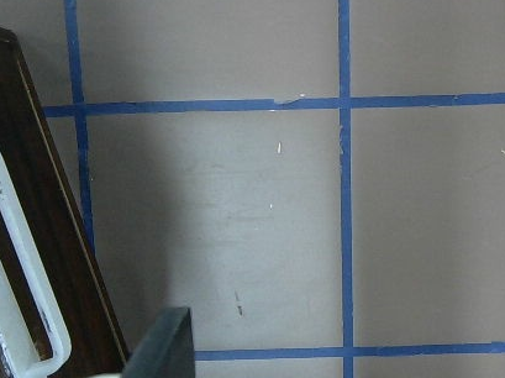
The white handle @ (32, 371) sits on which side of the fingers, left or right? For the white handle @ (32, 371), it's left.
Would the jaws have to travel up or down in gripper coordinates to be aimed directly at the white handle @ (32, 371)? It's down in the gripper's frame.
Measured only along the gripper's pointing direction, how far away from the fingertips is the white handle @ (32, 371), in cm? Looks like 18.3cm.
